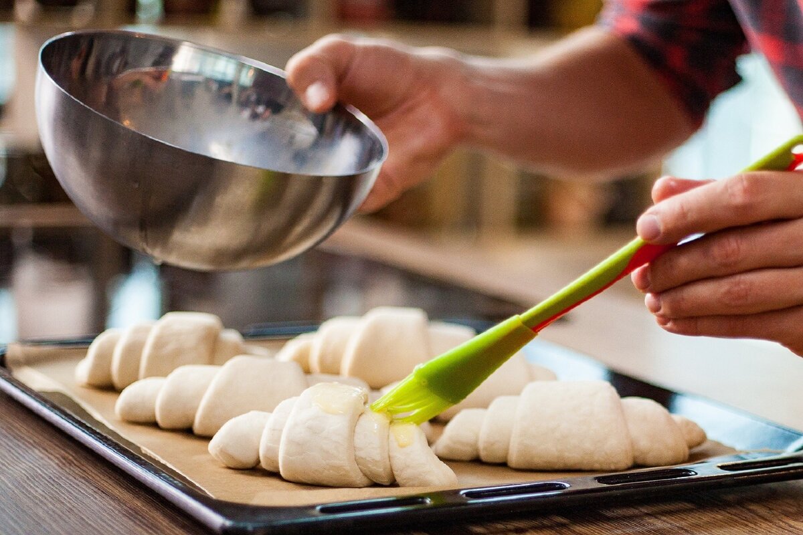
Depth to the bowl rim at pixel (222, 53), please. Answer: 857 mm.
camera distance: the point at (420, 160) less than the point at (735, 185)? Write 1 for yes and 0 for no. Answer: 0
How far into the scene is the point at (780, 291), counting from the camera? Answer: 724 mm.
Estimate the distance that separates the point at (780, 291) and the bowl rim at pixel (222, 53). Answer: 351 mm.
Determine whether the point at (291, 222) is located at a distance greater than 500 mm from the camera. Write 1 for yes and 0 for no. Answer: 1
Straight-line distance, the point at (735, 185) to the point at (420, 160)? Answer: 352 mm.
